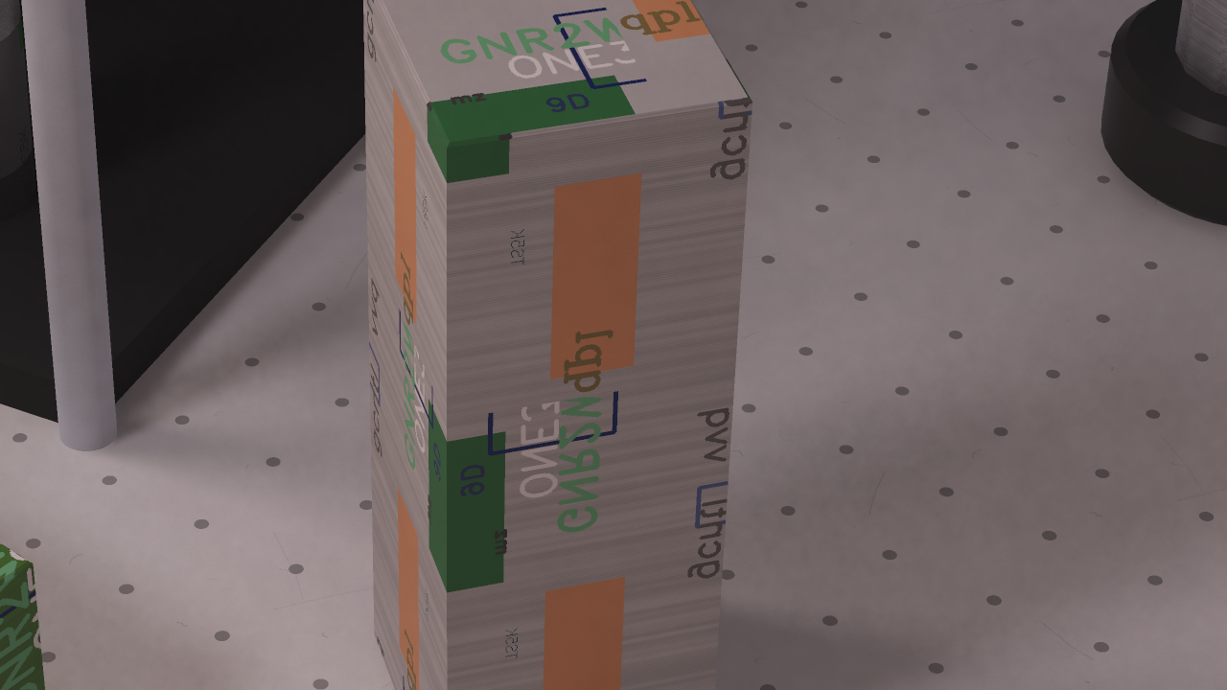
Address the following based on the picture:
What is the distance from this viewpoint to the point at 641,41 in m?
0.770

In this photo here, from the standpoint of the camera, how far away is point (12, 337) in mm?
987

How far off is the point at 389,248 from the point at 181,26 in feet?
1.054

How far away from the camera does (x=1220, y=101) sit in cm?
106.2

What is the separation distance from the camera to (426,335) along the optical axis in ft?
2.593

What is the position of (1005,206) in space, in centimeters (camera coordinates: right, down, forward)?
(11.9, -4.2, 107.6)

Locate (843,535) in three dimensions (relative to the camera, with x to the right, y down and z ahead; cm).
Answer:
(6.2, 5.1, 95.4)

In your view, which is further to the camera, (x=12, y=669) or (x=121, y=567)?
(x=121, y=567)

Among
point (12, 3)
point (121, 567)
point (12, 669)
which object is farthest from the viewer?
point (12, 3)

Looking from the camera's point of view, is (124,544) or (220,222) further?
(220,222)

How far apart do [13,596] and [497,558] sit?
0.383 ft

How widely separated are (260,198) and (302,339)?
52 mm

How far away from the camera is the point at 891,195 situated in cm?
107.8

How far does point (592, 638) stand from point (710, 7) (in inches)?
14.58

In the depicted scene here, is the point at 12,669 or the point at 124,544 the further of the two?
the point at 124,544

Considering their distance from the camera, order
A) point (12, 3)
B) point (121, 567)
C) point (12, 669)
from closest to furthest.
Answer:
point (12, 669), point (121, 567), point (12, 3)

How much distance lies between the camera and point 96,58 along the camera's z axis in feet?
3.603

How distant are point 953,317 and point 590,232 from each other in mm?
288

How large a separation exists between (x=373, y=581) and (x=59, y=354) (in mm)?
116

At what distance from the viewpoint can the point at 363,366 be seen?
39.58 inches

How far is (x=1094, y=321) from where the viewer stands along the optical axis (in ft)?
3.385

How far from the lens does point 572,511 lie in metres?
0.811

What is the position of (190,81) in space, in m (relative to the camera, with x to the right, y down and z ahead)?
(-0.130, -0.081, 1.090)
